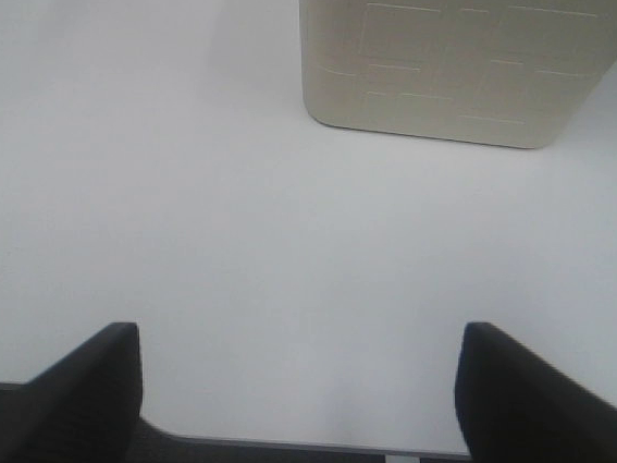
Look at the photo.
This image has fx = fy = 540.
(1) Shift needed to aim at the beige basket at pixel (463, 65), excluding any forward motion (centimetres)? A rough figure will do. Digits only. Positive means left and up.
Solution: [-10, 4]
